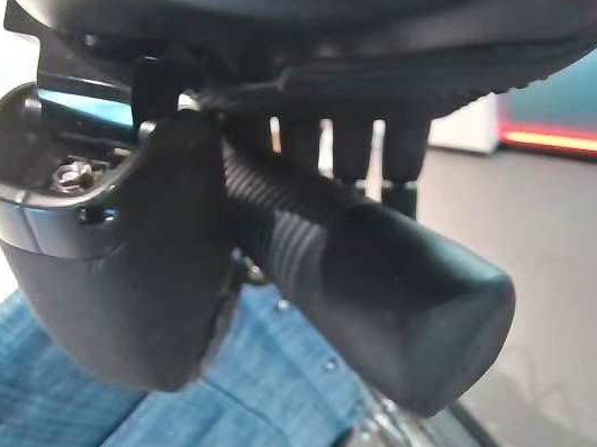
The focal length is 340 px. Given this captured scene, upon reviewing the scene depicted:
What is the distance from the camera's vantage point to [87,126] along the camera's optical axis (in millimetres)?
70

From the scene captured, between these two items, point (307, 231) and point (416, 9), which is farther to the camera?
point (307, 231)

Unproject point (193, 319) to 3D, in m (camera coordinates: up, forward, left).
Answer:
(-0.024, 0.085, 0.026)

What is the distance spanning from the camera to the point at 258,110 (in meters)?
0.084

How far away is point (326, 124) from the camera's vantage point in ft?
0.379

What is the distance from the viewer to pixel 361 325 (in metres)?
0.069

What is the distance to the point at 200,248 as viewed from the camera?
82mm

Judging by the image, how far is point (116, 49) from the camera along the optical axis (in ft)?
0.213

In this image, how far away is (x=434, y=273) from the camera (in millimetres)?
68

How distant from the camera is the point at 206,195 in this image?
0.081m

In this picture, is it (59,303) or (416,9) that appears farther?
(59,303)

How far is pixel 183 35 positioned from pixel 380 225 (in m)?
0.054

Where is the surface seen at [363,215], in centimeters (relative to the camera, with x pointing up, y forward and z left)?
(0.2, 8.0, -1.5)

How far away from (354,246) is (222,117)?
48 mm

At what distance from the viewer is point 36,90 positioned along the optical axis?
74 mm

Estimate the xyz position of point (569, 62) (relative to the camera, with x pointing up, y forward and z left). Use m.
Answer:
(0.030, 0.061, -0.050)

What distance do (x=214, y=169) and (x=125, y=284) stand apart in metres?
0.032

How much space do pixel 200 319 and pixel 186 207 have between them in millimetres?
30

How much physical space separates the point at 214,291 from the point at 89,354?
1.22 inches

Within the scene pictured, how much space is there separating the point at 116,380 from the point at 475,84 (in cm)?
10.4
